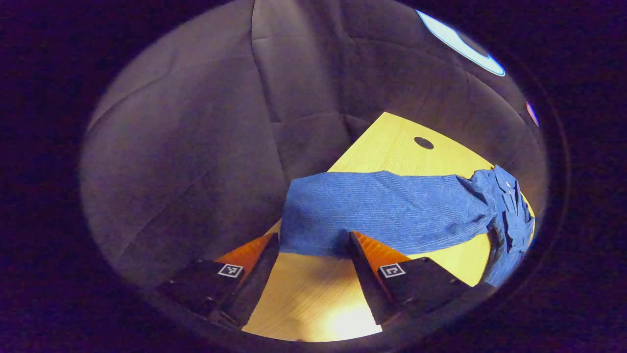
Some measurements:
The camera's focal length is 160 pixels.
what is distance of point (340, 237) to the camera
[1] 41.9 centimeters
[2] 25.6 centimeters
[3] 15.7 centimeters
3
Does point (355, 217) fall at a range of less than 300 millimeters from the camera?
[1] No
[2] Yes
2
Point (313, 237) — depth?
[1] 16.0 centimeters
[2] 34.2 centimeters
1
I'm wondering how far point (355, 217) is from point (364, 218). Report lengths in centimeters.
1.1 centimeters.
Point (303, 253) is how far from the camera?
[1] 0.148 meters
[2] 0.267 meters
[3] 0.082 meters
1
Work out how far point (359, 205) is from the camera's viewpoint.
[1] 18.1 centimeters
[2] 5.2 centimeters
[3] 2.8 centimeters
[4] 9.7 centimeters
1
